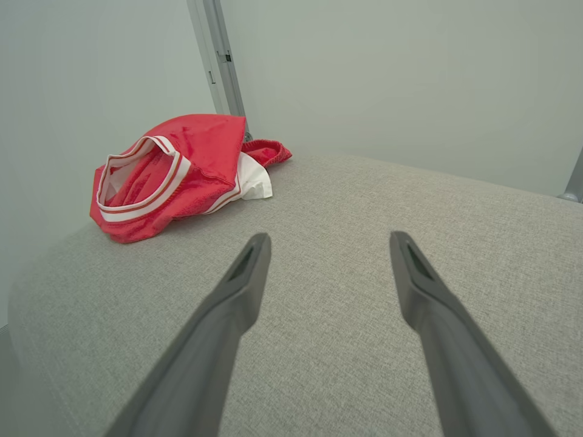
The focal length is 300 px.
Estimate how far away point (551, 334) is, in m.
0.209
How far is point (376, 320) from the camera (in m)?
0.234
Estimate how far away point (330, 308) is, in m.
0.249
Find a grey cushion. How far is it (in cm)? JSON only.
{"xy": [577, 278], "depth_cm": 24.8}
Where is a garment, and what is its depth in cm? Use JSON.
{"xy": [188, 169], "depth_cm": 34.9}
